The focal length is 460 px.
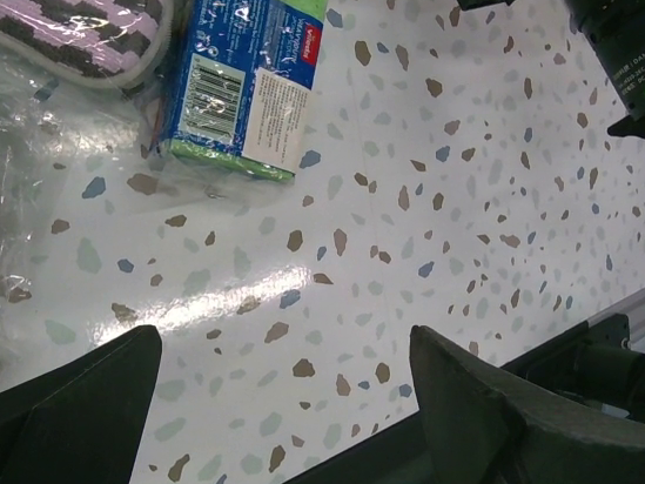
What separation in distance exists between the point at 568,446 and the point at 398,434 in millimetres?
361

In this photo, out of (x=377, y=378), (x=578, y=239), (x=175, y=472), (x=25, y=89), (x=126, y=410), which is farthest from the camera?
(x=578, y=239)

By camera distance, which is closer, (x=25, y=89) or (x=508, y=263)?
(x=25, y=89)

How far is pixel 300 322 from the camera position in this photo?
34.1cm

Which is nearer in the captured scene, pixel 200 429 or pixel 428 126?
pixel 200 429

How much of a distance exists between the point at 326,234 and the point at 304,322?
0.068 metres

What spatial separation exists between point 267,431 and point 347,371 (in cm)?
7.8

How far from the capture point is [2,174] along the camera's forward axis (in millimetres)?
240

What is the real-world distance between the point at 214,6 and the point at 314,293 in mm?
200

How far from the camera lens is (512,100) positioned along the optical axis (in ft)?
1.488

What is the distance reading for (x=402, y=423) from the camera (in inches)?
15.64

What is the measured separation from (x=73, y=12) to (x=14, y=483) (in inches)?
8.29

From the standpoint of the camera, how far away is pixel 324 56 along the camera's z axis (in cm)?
34.3

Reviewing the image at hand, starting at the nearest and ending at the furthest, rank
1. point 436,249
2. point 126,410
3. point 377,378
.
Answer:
point 126,410 < point 377,378 < point 436,249

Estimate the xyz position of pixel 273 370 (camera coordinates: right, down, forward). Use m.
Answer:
(-0.036, 0.094, 0.331)

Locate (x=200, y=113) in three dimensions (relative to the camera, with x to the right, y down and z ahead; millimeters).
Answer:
(-62, -65, 231)

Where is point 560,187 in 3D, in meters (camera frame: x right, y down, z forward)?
(0.257, -0.058, 0.501)

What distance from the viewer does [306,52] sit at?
0.261 meters

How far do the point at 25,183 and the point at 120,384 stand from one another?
0.188m

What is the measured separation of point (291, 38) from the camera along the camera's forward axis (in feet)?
0.840

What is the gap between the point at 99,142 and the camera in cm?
26.6

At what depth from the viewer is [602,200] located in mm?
545

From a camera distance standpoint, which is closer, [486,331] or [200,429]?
[200,429]
